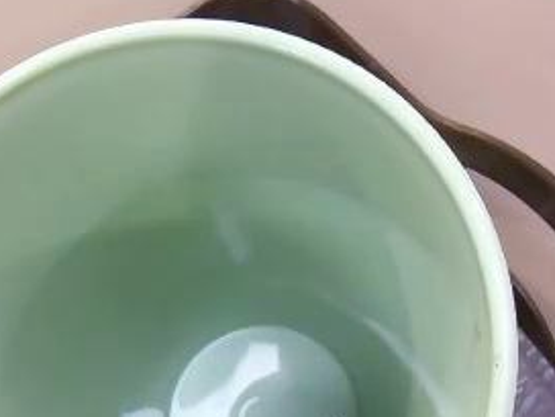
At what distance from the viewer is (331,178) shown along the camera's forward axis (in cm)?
11.0

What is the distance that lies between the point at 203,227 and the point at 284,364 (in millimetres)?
56

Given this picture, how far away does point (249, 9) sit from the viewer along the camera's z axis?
28.2 centimetres

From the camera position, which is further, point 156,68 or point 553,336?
point 553,336

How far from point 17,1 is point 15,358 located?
207mm

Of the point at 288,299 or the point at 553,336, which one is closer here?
the point at 288,299

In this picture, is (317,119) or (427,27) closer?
(317,119)

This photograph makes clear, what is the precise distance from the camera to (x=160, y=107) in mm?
103

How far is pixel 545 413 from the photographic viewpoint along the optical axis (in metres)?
0.232

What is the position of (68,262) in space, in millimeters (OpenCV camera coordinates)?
(-36, 9, 123)

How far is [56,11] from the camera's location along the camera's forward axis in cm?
28.1

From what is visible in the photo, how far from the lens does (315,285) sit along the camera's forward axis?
14.9 centimetres

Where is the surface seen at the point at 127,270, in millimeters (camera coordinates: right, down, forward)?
(-28, 12, 137)

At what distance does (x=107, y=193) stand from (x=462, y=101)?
195 millimetres

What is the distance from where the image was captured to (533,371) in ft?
0.777

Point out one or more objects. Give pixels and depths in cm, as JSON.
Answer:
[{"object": "cup", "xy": [166, 340], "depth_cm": 16.3}]

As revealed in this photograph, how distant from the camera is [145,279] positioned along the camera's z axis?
14.2 centimetres
